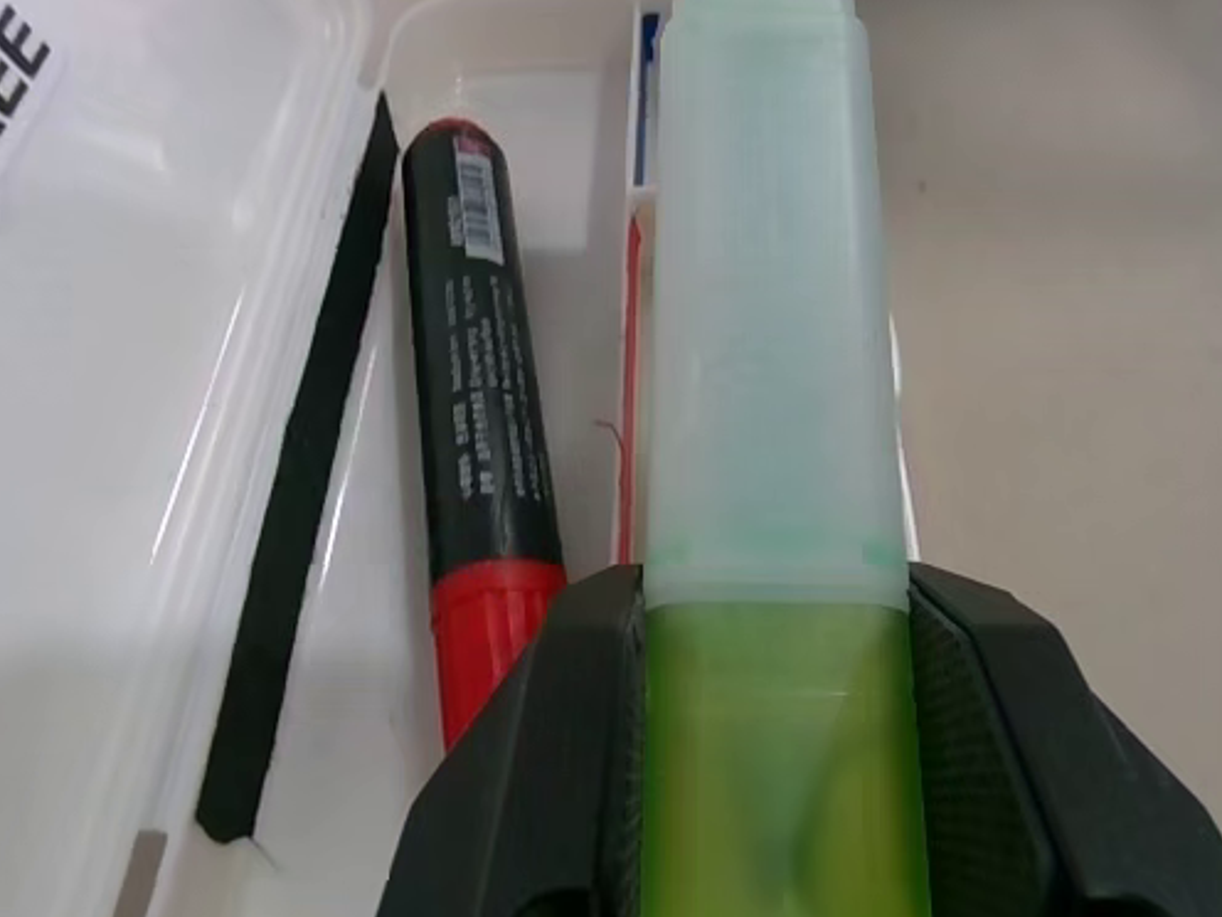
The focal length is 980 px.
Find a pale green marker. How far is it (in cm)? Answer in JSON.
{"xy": [784, 905], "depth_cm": 8.5}
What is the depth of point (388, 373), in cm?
16.0
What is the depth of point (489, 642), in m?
0.111
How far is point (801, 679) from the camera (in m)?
0.091
